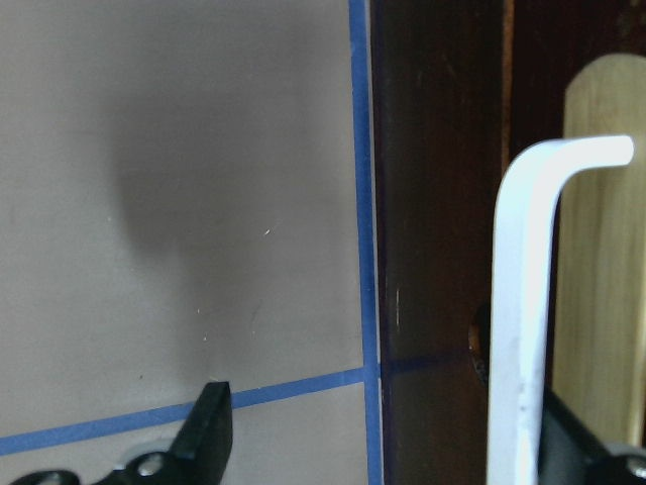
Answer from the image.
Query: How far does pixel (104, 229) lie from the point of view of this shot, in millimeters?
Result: 248 millimeters.
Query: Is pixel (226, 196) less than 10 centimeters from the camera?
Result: No.
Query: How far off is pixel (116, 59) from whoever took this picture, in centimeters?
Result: 23.4 centimeters.
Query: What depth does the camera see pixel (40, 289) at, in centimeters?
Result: 24.4 centimeters.
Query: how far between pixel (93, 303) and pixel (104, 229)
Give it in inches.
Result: 1.6 inches.
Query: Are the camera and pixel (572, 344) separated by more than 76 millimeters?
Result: Yes.
